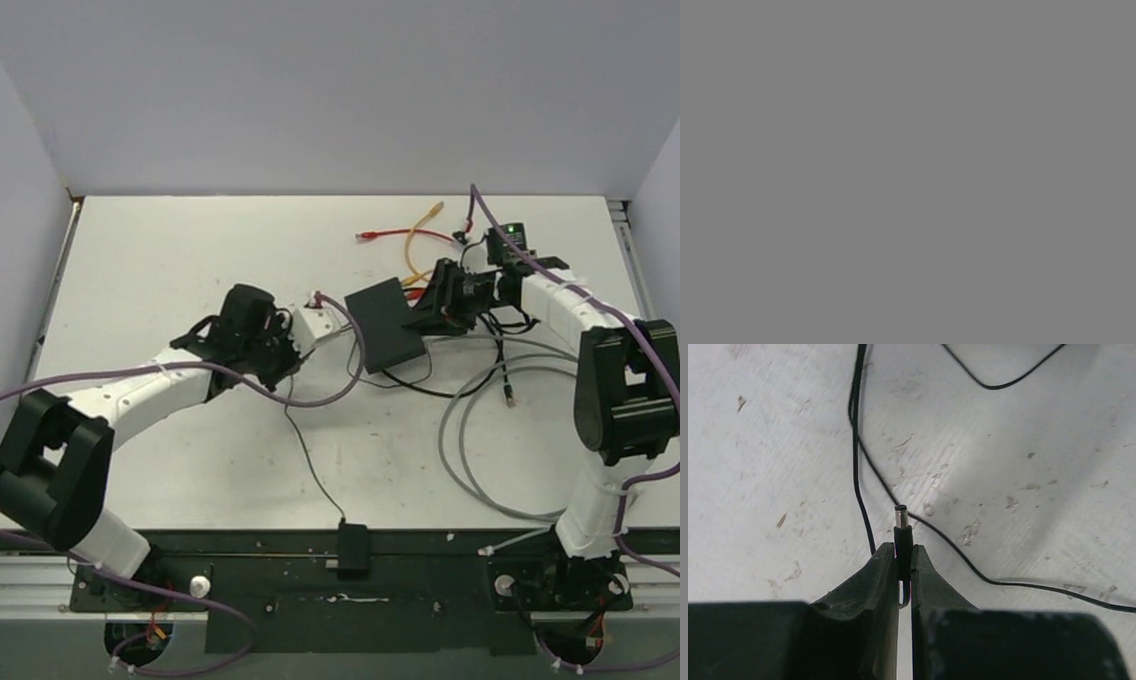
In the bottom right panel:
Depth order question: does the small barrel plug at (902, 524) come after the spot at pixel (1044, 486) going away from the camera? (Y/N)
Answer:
N
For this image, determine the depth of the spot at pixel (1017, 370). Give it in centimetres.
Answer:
Roughly 19.3 cm
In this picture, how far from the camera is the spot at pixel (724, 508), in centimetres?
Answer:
Roughly 23.8 cm
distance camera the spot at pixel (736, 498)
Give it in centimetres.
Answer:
Roughly 23.5 cm
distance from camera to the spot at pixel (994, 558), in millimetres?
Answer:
Roughly 208 mm
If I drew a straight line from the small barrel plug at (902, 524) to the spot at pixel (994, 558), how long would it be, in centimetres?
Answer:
Roughly 10.1 cm
